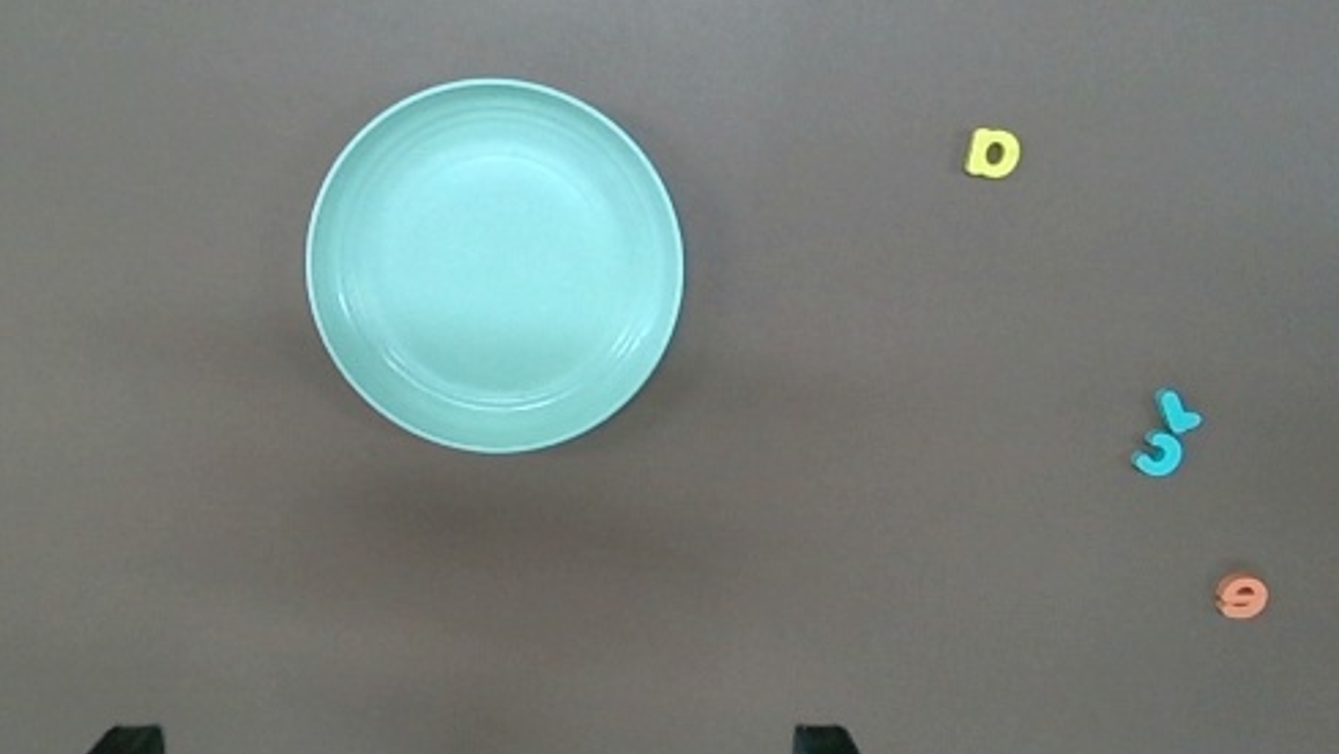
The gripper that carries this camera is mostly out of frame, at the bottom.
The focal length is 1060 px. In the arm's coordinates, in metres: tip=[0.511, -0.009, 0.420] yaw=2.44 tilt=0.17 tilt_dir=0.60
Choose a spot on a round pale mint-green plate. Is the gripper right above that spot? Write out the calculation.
Round pale mint-green plate: at (495, 233)
Going straight down, the gripper lands at: (564, 268)
Error right in the picture ≈ -0.037 m
Error up in the picture ≈ 0.020 m
Picture right, in the arm's axes = (cos(yaw), sin(yaw)) = (cos(2.44), sin(2.44)) = (-0.764, 0.645)
Picture up, in the arm's axes = (-sin(yaw), cos(yaw)) = (-0.645, -0.764)
Move = error right * picture right + error up * picture up = -0.037 * (-0.764, 0.645) + 0.020 * (-0.645, -0.764) = (0.015, -0.039) m
New position = tip + move = (0.511, -0.009) + (0.015, -0.039) = (0.526, -0.048) m
Distance to move = sqrt(0.015^2 + (-0.039)^2) = 0.042 m
Lined up (within 0.02 m)? 0.042 >= 0.02, so no
